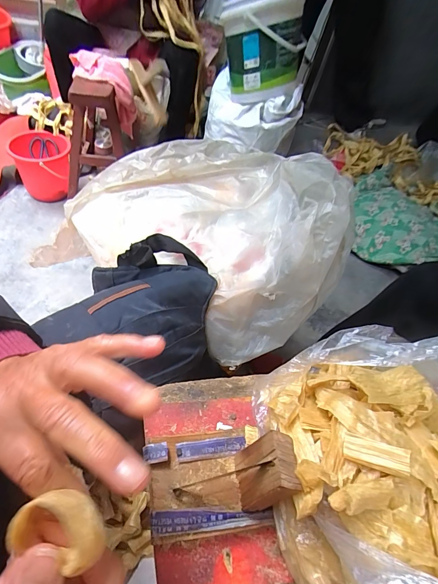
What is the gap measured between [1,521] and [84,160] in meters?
1.076

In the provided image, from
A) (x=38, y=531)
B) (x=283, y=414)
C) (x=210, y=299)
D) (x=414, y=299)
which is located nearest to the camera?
(x=38, y=531)

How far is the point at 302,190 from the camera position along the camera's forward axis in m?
0.551

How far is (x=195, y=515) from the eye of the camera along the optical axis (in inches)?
9.74

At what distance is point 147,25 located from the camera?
1.364 meters

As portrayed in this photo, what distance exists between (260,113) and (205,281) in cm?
97.7

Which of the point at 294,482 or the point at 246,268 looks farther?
the point at 246,268

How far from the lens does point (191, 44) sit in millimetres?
1290

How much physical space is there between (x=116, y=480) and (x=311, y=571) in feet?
0.665

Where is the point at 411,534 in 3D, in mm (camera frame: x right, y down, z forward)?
(128, 169, 220)

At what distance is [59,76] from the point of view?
4.734ft

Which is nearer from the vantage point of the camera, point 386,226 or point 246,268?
point 246,268

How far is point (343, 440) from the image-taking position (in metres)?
0.251

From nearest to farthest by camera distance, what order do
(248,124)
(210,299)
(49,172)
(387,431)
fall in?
1. (387,431)
2. (210,299)
3. (49,172)
4. (248,124)

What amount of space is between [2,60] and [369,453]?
97.24 inches

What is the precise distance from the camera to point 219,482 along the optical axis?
275 mm

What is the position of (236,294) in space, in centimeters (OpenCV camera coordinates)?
(1.8, 0.9, 50.2)

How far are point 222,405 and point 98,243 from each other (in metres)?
0.367

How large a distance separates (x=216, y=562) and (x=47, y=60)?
7.754 feet

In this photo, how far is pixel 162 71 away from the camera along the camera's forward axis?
119.7cm

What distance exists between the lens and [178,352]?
0.421 m

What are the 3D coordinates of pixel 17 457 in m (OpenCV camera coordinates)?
(-0.103, 0.085, 0.134)

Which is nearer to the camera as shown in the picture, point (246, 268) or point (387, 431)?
point (387, 431)
